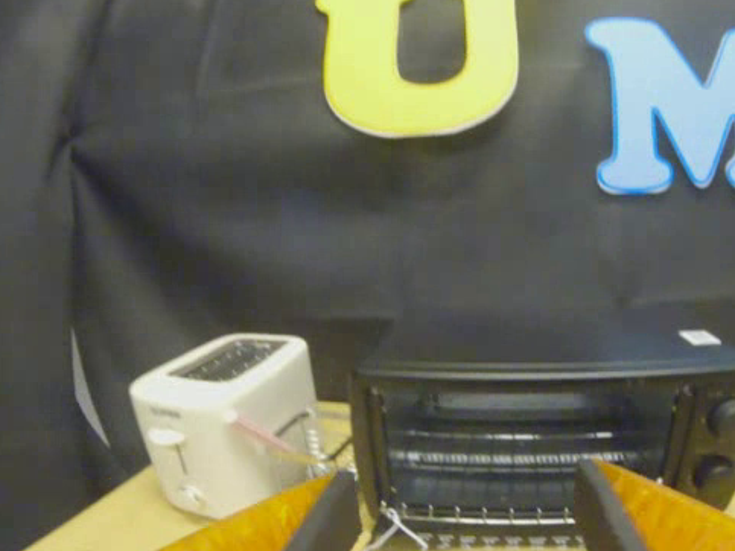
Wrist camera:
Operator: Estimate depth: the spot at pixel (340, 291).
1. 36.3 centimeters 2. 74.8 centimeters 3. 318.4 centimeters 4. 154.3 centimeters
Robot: 2
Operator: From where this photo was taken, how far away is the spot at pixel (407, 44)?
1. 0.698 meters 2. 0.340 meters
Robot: 1
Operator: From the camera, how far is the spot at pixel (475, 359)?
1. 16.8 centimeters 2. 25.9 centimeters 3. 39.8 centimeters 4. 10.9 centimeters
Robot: 3
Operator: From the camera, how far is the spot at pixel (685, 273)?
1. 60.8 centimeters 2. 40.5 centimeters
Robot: 1
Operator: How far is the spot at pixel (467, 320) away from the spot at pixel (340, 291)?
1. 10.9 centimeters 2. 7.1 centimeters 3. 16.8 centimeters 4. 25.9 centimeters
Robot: 4
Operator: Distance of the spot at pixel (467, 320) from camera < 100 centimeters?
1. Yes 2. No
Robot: 1
